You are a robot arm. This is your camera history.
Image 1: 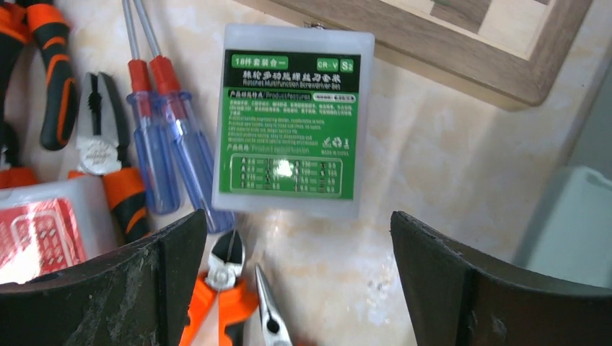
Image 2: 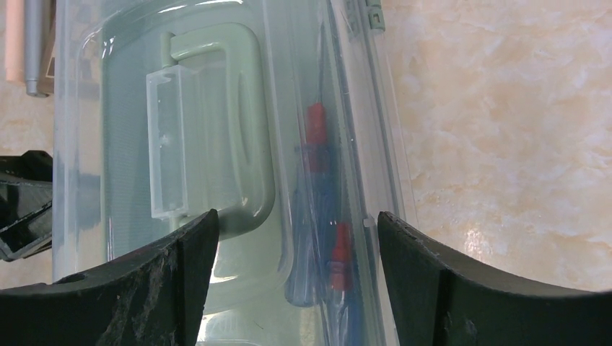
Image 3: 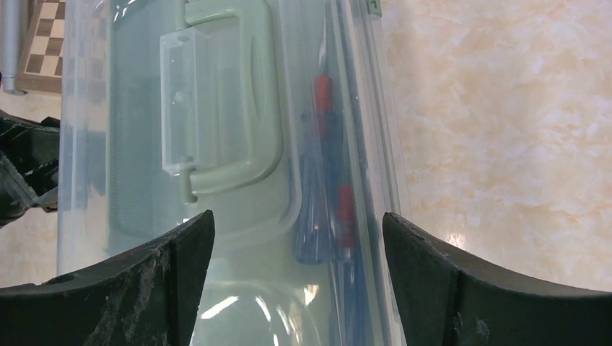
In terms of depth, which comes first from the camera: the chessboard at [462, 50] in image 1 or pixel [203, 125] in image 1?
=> Should be the chessboard at [462, 50] in image 1.
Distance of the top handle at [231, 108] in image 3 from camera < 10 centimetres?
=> nope
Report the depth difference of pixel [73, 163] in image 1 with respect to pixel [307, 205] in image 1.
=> 4.8 centimetres more distance.
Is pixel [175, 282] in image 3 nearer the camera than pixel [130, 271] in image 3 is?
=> nope
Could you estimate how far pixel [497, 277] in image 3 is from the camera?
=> It's about 7.5 centimetres away.
